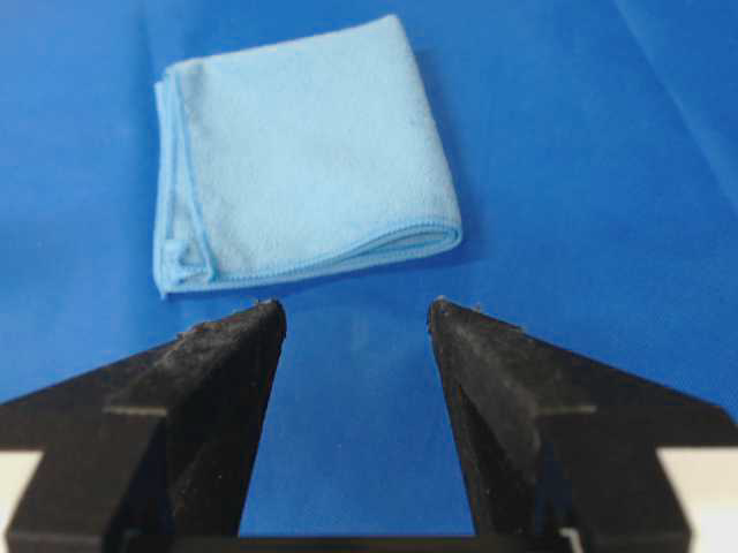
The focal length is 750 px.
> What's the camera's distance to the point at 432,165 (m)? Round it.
about 0.36 m
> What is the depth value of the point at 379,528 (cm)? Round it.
about 29 cm
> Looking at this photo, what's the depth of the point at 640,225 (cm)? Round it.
about 35 cm
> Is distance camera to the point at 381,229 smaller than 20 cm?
no
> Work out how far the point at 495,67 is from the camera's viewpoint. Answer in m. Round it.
about 0.41 m
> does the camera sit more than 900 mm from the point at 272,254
no
